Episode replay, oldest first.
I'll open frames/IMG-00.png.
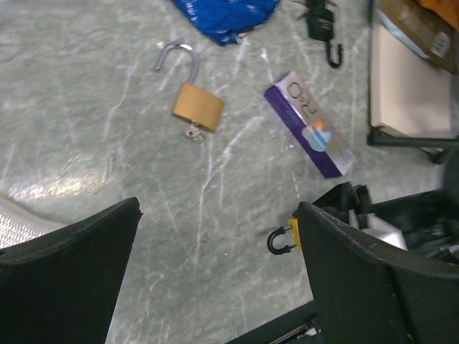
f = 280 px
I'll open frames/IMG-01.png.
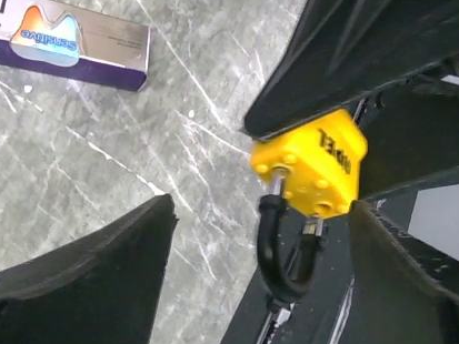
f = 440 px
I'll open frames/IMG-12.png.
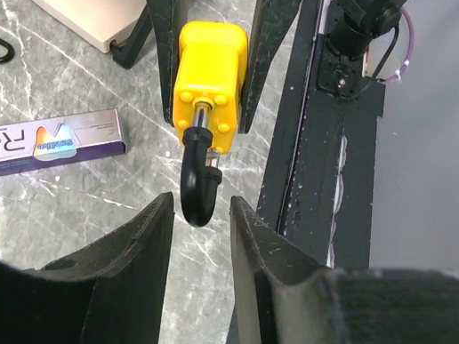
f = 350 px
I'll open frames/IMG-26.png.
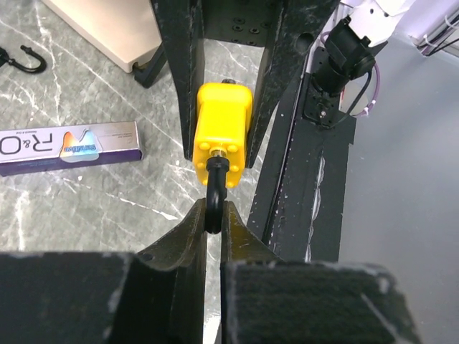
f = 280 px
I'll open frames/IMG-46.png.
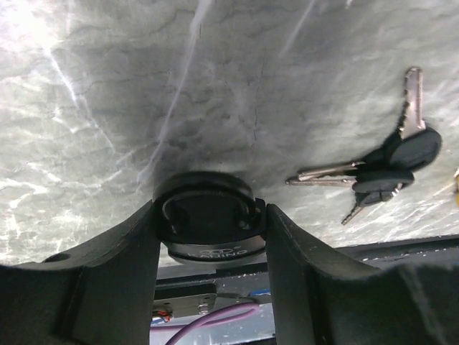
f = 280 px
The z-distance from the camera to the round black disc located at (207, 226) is 138 millimeters.
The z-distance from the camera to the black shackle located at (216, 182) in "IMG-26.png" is 126 millimeters.
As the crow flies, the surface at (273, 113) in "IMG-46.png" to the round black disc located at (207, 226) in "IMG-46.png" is 62 millimeters.
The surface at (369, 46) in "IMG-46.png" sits 97 millimeters from the camera.
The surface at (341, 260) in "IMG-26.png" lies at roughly 446 millimeters from the camera.
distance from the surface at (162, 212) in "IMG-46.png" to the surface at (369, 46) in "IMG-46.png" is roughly 106 millimeters
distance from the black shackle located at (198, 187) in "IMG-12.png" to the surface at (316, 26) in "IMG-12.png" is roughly 572 millimeters
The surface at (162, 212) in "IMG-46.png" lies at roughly 130 millimeters from the camera.
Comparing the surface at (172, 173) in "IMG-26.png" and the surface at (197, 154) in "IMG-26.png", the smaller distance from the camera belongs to the surface at (197, 154) in "IMG-26.png".
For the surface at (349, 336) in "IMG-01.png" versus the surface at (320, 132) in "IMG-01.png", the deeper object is the surface at (349, 336) in "IMG-01.png".
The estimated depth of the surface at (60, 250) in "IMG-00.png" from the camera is 82 millimeters.
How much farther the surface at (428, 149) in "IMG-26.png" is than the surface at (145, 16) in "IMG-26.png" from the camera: 79 millimeters.
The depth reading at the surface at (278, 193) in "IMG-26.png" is 470 millimeters.
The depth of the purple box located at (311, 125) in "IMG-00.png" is 451 millimeters.
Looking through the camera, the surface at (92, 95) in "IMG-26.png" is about 456 millimeters away.
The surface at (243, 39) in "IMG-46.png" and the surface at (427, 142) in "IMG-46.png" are 106 millimeters apart.
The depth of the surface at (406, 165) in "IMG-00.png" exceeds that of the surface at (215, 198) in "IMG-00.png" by 194 millimeters.
